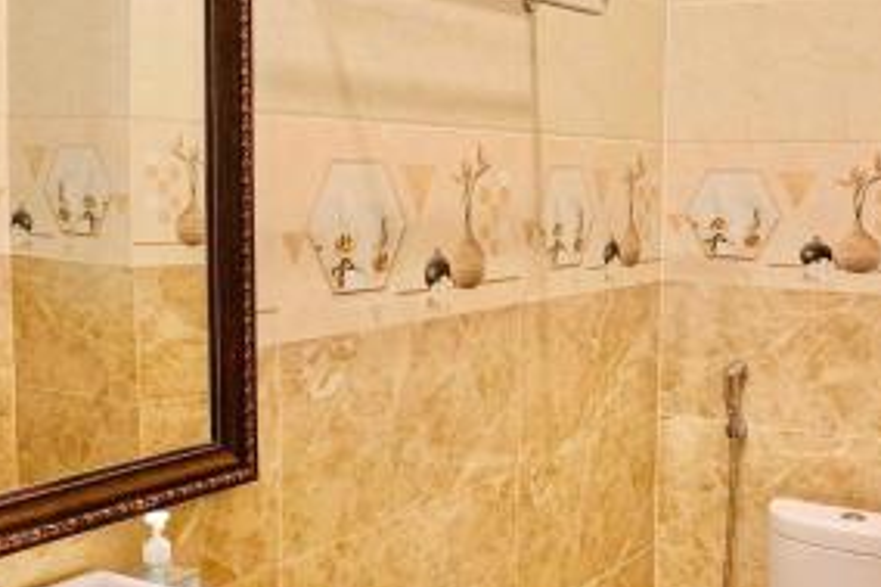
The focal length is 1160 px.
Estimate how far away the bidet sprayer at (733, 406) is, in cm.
245.5
